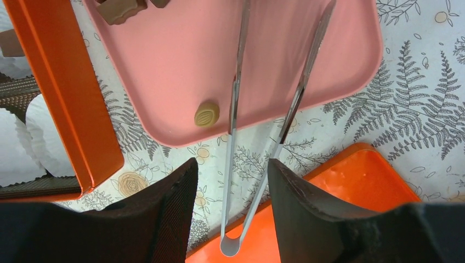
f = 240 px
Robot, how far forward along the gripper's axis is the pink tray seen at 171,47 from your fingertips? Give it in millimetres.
Approx. 116 millimetres.
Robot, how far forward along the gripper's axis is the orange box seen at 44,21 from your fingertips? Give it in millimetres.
Approx. 106 millimetres.
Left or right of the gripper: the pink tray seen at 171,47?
Hmm, left.
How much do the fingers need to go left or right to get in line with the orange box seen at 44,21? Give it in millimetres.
151 millimetres to the left to line up with the orange box seen at 44,21.
